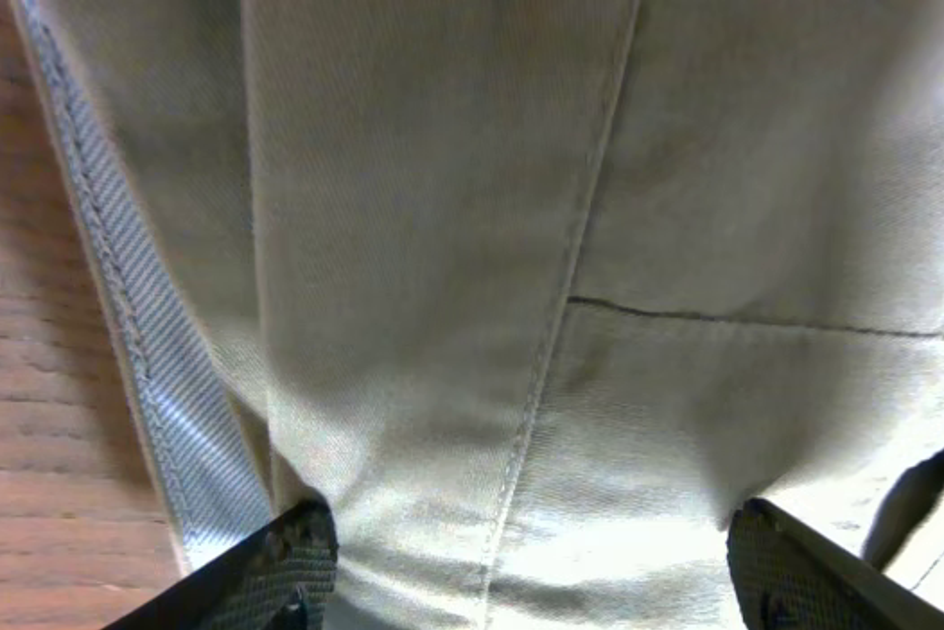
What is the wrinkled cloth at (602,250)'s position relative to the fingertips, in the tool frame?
Right: 1 cm; up: 5 cm; forward: 0 cm.
